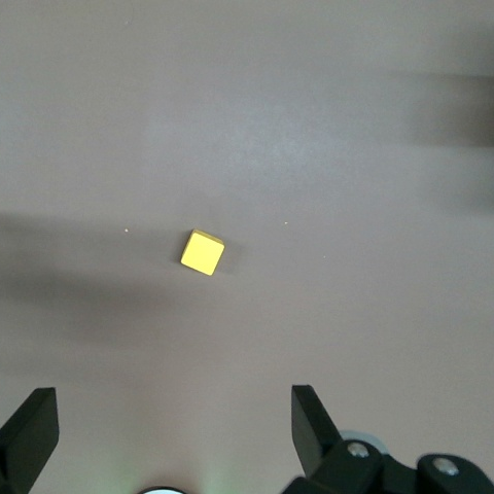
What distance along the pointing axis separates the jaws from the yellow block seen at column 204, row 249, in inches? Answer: ~16.1 in
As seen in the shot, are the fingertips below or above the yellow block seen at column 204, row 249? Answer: below
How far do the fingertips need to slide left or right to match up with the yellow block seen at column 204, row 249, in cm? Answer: right: 1.9 cm
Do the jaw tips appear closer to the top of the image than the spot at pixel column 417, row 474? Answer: yes
